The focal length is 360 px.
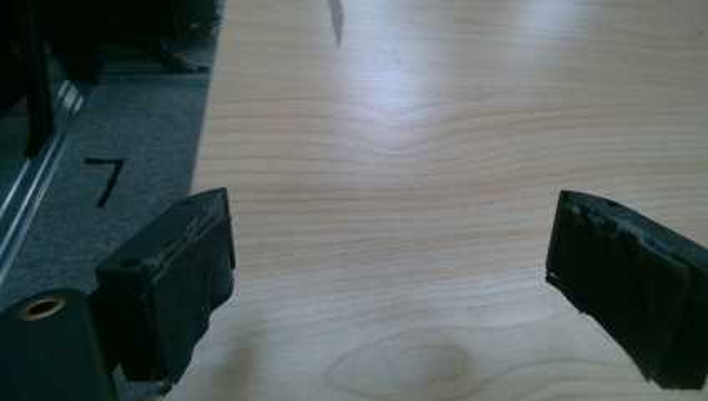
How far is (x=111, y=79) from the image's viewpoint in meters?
1.195

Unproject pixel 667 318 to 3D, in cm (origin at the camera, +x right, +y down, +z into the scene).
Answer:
(5.5, 2.1, 6.3)

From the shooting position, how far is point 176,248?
2.69 inches

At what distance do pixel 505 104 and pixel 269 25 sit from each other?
150 millimetres

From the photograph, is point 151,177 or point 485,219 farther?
point 151,177

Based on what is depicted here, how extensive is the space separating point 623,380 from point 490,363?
4.4 centimetres

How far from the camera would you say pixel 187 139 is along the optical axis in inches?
42.30

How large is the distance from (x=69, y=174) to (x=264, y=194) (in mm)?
1074

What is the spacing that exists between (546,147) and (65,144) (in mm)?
1228

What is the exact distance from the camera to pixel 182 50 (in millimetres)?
1303

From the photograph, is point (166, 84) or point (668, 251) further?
point (166, 84)

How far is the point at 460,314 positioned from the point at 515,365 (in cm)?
2.2

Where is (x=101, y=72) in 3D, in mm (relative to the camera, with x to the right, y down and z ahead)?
(-845, -427, 1198)

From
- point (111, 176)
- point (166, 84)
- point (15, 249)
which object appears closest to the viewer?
point (15, 249)

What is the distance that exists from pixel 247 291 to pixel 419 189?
3.17 inches

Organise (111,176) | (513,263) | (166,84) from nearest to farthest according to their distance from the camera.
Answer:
(513,263) → (111,176) → (166,84)

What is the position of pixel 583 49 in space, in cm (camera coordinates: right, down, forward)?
(16.3, -10.8, 25.6)

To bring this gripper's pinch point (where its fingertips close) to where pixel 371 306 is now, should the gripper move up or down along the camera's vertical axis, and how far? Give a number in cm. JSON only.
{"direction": "down", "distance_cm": 2.8}

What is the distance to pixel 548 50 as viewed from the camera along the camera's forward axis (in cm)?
24.8

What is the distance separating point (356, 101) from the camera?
189 mm

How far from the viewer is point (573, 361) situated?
0.385 ft

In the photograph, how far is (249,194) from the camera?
0.144 m

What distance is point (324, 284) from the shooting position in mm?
124

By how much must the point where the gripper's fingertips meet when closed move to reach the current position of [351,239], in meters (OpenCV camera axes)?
(-0.011, 0.007, 0.023)

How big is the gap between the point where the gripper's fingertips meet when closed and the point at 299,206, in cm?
4.3

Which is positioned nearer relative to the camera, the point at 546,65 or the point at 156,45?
the point at 546,65

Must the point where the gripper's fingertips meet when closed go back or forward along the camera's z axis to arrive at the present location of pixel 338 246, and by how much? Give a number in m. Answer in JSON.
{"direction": "forward", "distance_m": 0.021}
